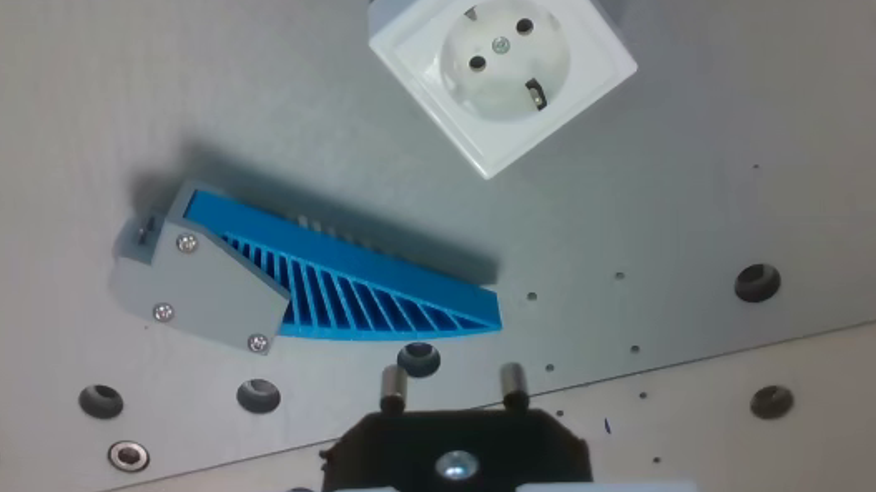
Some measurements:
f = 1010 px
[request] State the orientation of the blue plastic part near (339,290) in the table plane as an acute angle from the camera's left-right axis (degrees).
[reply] 24
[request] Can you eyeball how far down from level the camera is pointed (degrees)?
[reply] 62
